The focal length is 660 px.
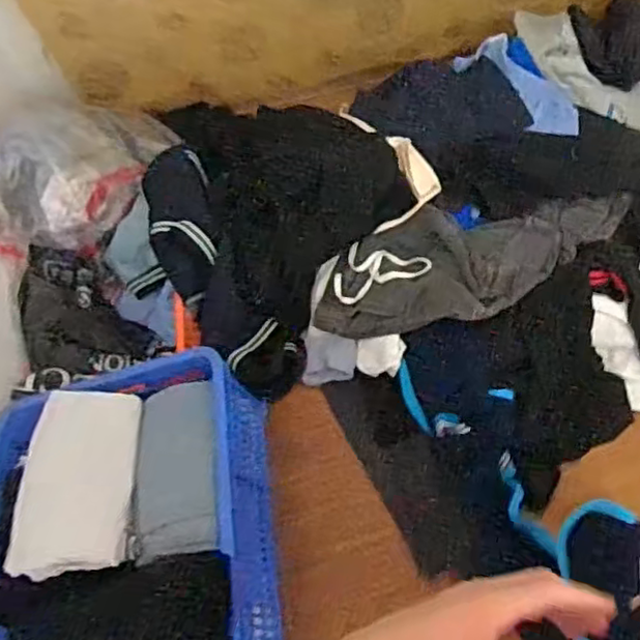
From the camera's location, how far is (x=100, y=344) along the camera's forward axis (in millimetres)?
1417

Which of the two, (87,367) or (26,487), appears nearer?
(26,487)

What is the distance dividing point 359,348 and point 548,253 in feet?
1.271

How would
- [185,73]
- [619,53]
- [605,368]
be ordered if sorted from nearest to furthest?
[605,368]
[619,53]
[185,73]

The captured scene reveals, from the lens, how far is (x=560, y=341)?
111.8cm

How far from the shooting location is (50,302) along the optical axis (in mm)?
1393

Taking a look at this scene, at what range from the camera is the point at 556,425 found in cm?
110.0

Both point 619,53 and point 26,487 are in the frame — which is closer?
point 26,487

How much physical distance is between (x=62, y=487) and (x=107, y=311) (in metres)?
0.412

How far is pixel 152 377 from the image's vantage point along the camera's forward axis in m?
1.248

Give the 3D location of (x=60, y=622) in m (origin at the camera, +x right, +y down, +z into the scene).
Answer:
(-0.335, 0.408, 0.997)

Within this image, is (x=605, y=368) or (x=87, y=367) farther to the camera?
(x=87, y=367)

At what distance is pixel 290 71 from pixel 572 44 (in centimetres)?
65.1

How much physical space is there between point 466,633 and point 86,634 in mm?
734

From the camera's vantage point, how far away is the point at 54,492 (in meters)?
1.124

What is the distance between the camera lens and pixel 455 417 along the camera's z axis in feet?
3.598

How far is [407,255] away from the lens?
1.210 meters

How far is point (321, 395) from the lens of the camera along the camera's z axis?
4.107 ft

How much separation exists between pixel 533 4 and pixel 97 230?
3.592 ft

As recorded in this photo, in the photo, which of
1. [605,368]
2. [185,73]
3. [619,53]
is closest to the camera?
[605,368]

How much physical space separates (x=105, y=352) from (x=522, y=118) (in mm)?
950

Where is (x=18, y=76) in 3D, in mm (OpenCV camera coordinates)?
(-593, -502, 1479)

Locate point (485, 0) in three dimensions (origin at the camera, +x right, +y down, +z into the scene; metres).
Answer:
(0.390, -0.747, 1.466)
